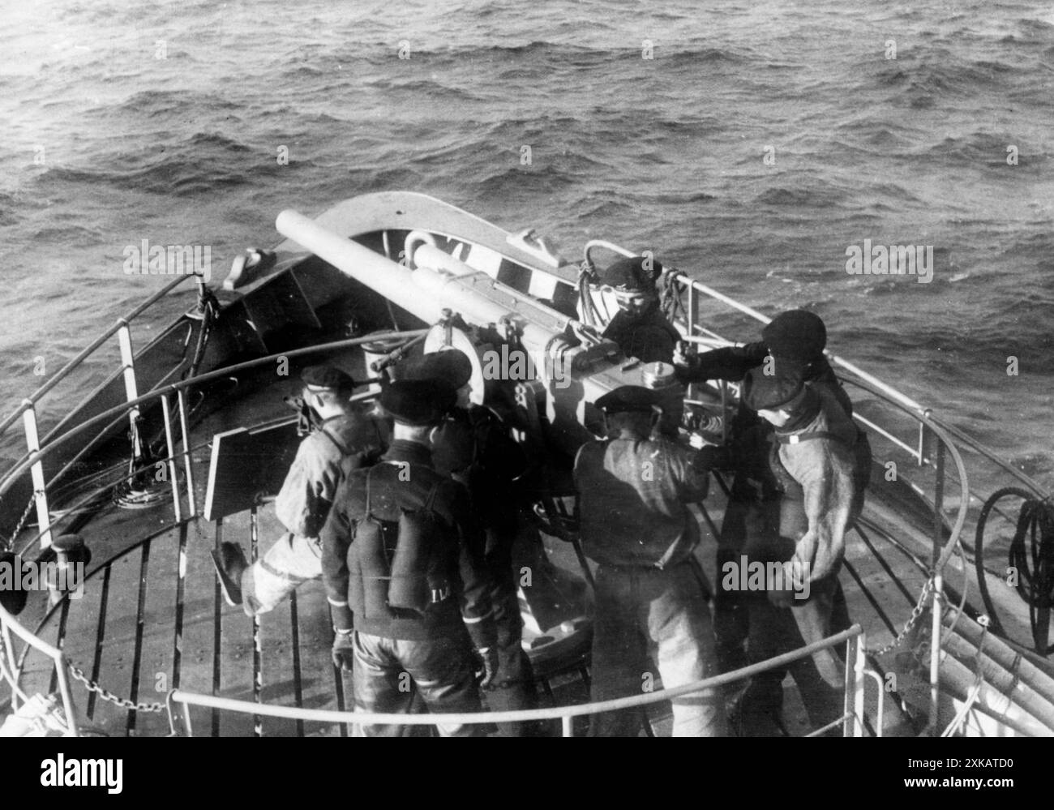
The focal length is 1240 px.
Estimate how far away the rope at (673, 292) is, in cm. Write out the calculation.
Endpoints: (675, 268), (671, 321)
Actual span ≈ 35.9 cm
Span in pixels = √((675 - 671)² + (321 - 268)²) = 53 px
Distance = focal length × actual span / span in pixels = 1240 × 35.9 / 53 = 839.9 cm
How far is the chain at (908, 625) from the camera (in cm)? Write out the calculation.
Endpoints: (937, 578), (867, 655)
Actual span ≈ 46.6 cm
Span in pixels = √((937 - 867)² + (655 - 578)²) = 104 px
Distance = focal length × actual span / span in pixels = 1240 × 46.6 / 104 = 555.6 cm
